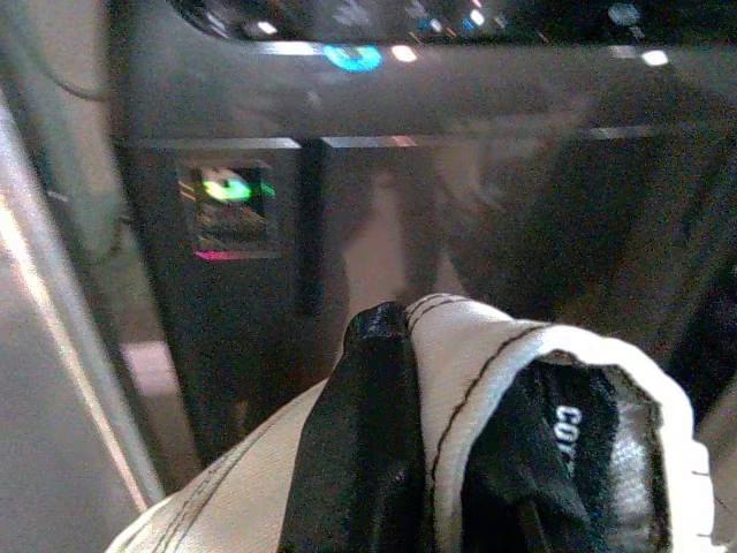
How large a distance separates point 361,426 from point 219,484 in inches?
2.86

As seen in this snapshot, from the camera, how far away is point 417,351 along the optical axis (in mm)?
76

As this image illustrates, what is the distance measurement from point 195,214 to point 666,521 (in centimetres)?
26.2

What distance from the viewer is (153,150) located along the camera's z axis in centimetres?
25.1

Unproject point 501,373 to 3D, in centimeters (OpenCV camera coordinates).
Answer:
(1.7, 1.3, 6.1)

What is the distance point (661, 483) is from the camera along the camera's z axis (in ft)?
0.230

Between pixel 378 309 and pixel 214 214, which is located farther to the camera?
pixel 214 214

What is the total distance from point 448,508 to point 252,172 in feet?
0.805

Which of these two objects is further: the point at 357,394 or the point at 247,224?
the point at 247,224

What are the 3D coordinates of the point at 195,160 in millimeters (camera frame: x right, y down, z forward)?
(-98, -64, 259)

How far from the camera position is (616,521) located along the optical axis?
7.2cm

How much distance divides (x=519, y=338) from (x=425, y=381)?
15 mm

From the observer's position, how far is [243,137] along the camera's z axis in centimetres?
26.0

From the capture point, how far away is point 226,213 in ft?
0.913

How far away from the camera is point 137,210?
26.7cm

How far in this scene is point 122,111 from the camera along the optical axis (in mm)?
242

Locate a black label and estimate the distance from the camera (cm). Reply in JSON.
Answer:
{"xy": [575, 451], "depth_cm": 7.5}
